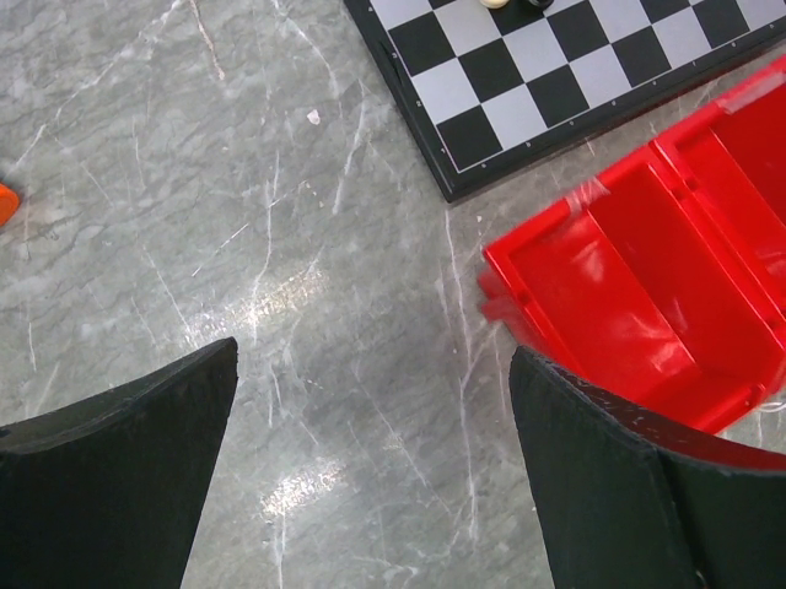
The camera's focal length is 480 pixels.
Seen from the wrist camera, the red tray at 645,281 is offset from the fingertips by 7.3 inches right.
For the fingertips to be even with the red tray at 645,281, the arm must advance 5.8 inches.
